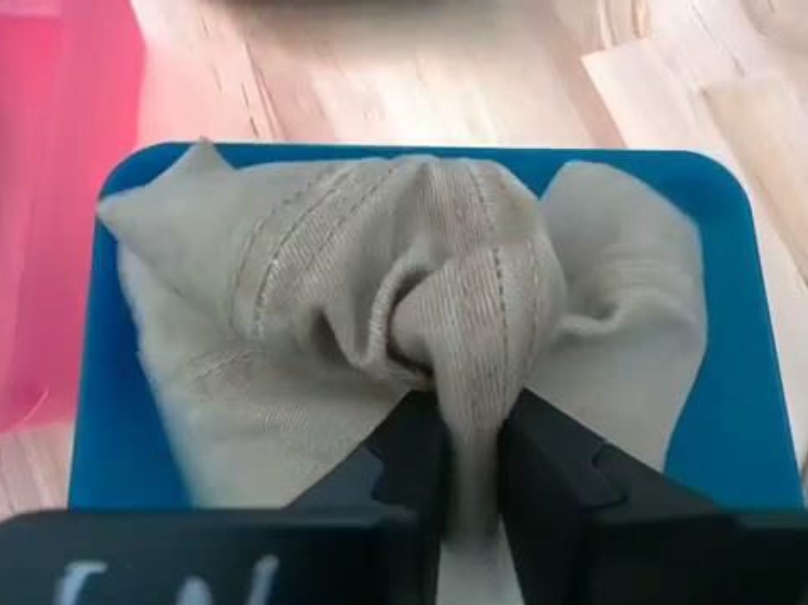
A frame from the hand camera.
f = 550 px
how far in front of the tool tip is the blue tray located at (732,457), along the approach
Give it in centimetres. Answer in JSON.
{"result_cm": 3.9}

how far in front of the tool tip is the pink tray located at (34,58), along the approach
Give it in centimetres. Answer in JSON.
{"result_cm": 15.0}

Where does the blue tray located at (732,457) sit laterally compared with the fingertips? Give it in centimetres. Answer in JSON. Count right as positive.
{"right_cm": 8.2}

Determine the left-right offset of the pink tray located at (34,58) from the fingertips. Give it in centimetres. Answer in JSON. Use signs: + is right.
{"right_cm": -17.1}

